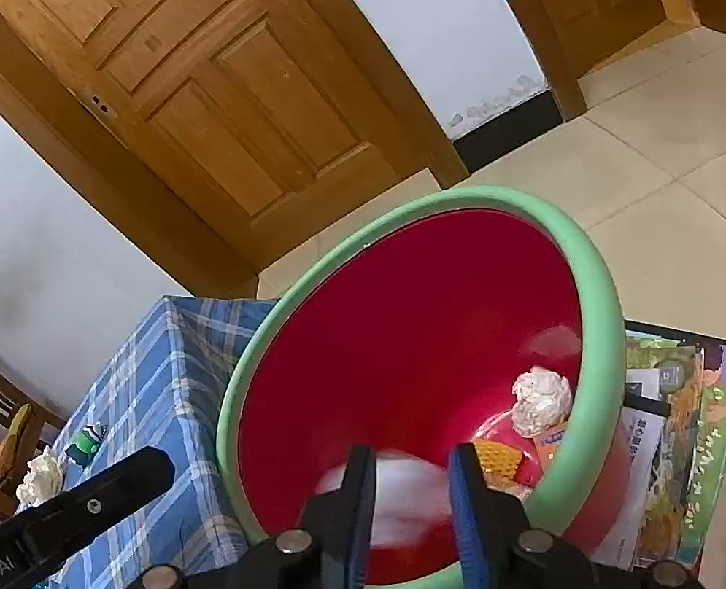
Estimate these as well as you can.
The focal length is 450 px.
Q1. Given the point at (684, 270) and the point at (461, 103), return the one farther from the camera. Answer in a sentence.
A1. Of the point at (684, 270) and the point at (461, 103), the one farther from the camera is the point at (461, 103).

Q2. Of the point at (142, 103) and the point at (525, 36), which one is farther from the camera? Answer in a sentence.
A2. Out of the point at (525, 36) and the point at (142, 103), the one further from the camera is the point at (142, 103).

Q3. Does the point at (336, 392) lie farther from the camera than the point at (483, 90)? Reply YES or NO.
A3. NO

Q4. distance the point at (142, 103) and the point at (483, 90)
Answer in a sentence.
A4. In the real scene, the point at (142, 103) and the point at (483, 90) are separated by 109.3 centimeters, point to point.

Q5. camera to the point at (678, 125) distance pls
Answer in a sentence.
A5. The camera sees the point at (678, 125) at a depth of 93.4 centimeters.

